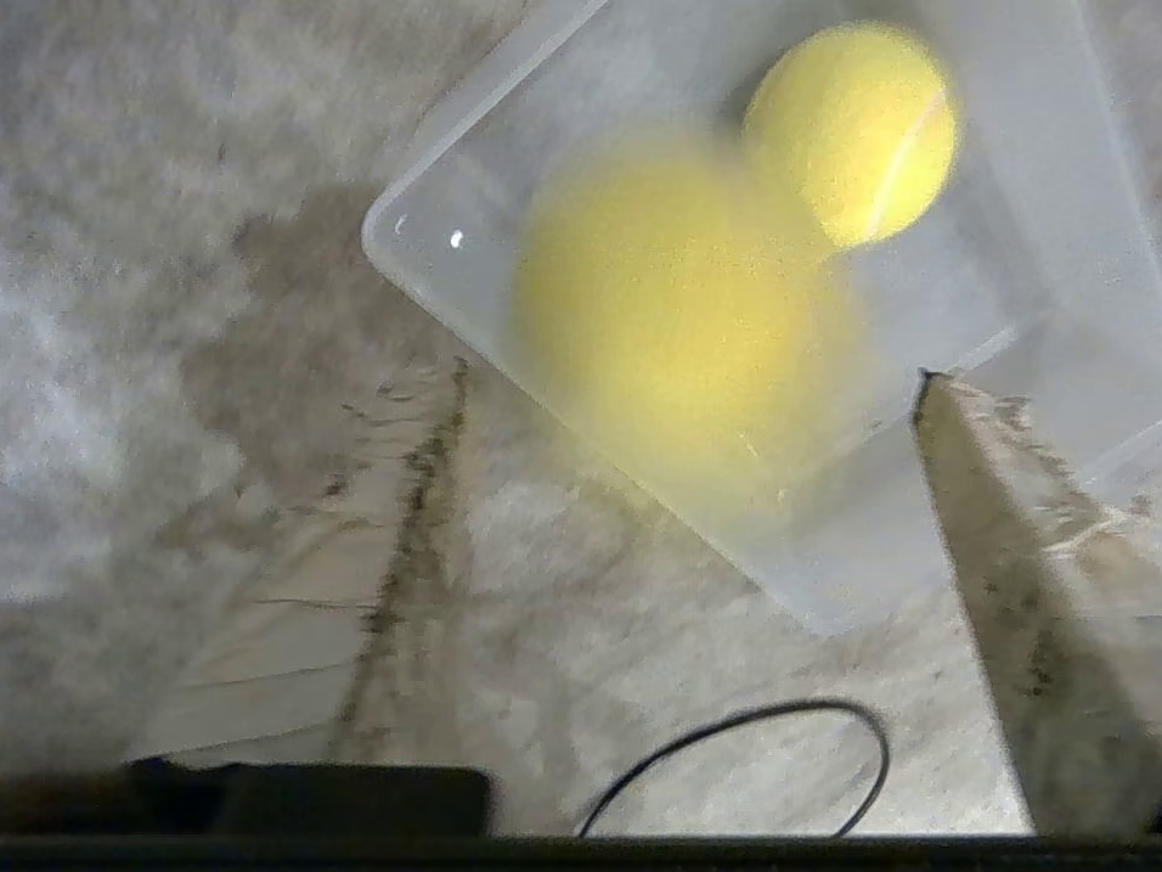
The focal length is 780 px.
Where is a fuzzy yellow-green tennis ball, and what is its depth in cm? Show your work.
Pixel: (852, 113)
Edges: (788, 52), (934, 198)
Apparent span = √((934 − 788)² + (198 − 52)²) = 206 px
Physical span ≈ 6.3 cm
Depth = focal length × physical span / apparent span = 780 × 6.3 / 206 = 23.9 cm
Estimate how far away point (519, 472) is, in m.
0.35
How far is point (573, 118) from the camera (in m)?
0.27
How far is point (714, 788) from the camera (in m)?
0.56
